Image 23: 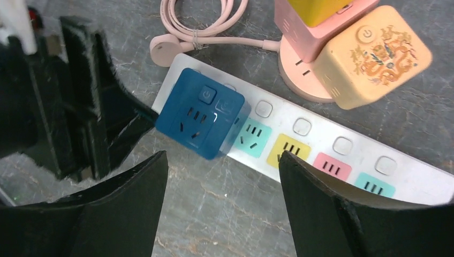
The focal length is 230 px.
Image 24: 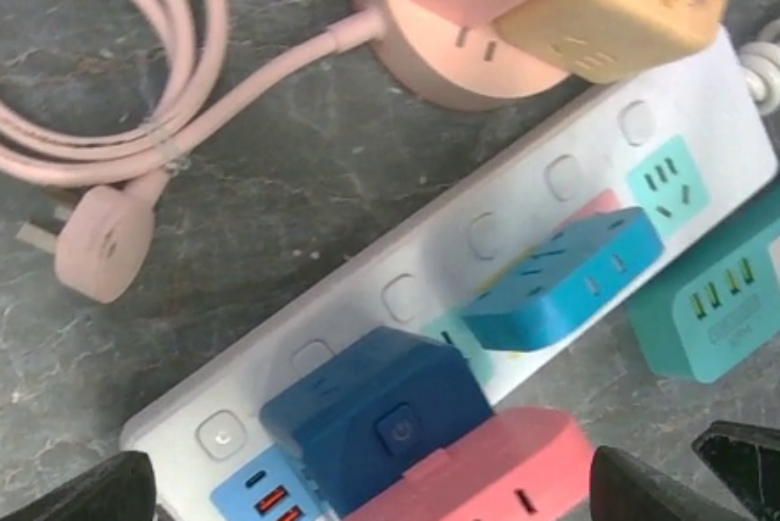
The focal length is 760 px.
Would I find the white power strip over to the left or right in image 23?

Right.

